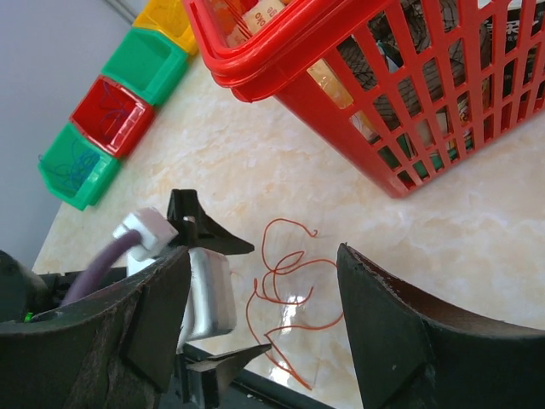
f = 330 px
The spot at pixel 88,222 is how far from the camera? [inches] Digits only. 26
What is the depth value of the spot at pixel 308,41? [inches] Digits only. 5
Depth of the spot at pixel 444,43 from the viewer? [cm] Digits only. 17
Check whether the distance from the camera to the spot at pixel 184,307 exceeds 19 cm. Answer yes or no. No.
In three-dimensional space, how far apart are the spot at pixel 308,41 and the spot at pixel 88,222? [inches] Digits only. 26
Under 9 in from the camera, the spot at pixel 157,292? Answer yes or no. Yes.
